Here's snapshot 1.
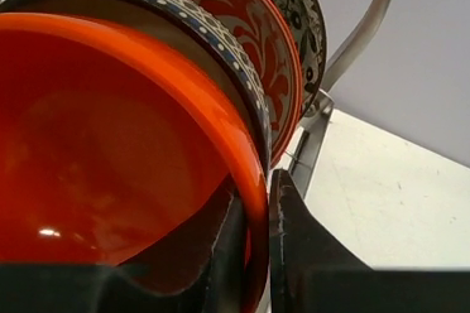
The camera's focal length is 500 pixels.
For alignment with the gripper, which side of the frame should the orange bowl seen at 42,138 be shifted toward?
right
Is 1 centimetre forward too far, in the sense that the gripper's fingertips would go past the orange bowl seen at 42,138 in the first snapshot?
nope
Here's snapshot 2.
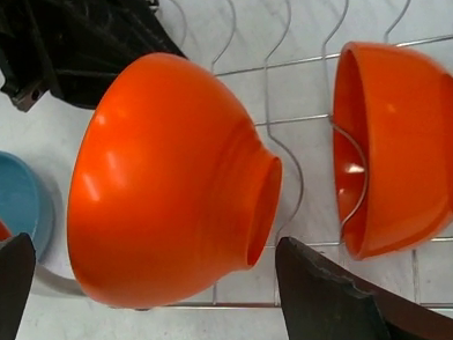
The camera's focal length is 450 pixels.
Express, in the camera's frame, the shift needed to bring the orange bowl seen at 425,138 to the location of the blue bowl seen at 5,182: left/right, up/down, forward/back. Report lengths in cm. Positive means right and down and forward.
[-25.7, +1.1, +22.3]
